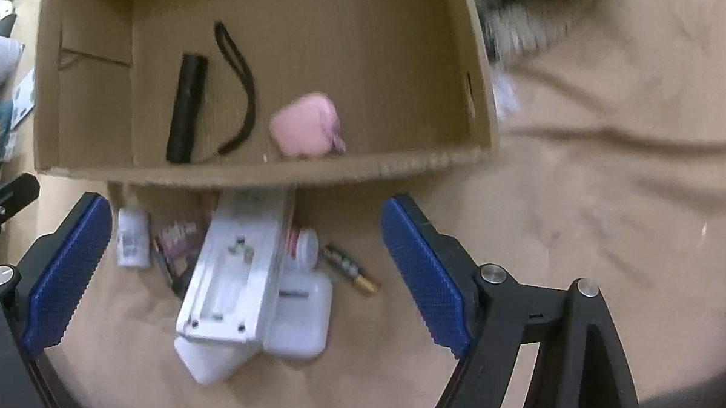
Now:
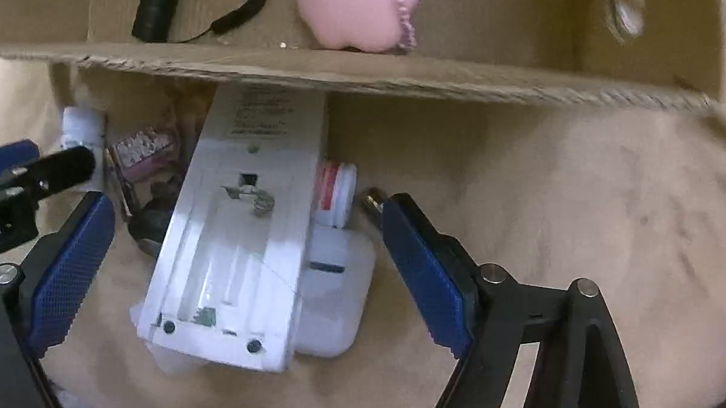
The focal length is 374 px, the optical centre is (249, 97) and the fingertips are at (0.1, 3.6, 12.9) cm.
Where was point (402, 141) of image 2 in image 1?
[345, 212]
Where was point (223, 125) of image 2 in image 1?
[226, 212]
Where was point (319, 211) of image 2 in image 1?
[288, 257]
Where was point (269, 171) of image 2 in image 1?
[251, 234]
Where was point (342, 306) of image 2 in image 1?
[312, 321]
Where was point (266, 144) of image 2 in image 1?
[251, 219]
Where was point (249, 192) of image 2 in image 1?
[241, 248]
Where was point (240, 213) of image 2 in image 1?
[237, 262]
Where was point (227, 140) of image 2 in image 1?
[228, 220]
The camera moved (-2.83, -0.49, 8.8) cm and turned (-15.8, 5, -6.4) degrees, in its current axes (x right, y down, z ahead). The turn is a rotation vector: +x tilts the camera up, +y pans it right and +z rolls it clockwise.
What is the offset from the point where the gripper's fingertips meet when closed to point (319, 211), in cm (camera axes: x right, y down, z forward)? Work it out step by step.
Match in image 1: (288, 257)
Lens distortion: small
With the camera's turn undone = (288, 257) rotated by (15.8, -5, 6.4) degrees = (242, 146)
Shift in x = 242 - 319 = -77 px
Pixels from centre = 242 - 249 = -7 px
Depth = (focal length * move right - pixels from centre * move ahead) / shift = (374 * (-2.83) - (-7) * 8.8) / (-77) = (-1058.42 - (-61.6)) / (-77) = -996.82 / (-77) = 12.9 cm
Right of the camera ≈ 2.5 cm
Down from the camera ≈ 4.2 cm
Offset = (right, down, depth) - fingertips = (2.5, 4.2, 12.9) - (0.1, 3.6, 12.9) = (2.4, 0.6, 0.0) cm
Is that point where the fingertips would close? maybe
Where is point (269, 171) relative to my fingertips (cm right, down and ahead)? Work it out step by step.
Match in image 1: (251, 234)
Lens distortion: small
With the camera's turn undone = (251, 234) rotated by (15.8, -5, 6.4) degrees = (210, 123)
Shift in x = 210 - 269 = -59 px
Pixels from centre = 210 - 249 = -39 px
Depth = (focal length * move right - pixels from centre * move ahead) / shift = (374 * (-2.83) - (-39) * 8.8) / (-59) = (-1058.42 - (-343.2)) / (-59) = -715.22 / (-59) = 12.1 cm
Right of the camera = (x - centre x) * depth / focal length = (269 - 249) * 12.1 / 374 = 0.6 cm
Down from the camera = (y - centre y) * depth / focal length = (171 - 97) * 12.1 / 374 = 2.4 cm
Offset = (right, down, depth) - fingertips = (0.6, 2.4, 12.1) - (0.1, 3.6, 12.9) = (0.5, -1.2, -0.8) cm
Is that point where the fingertips would close? maybe
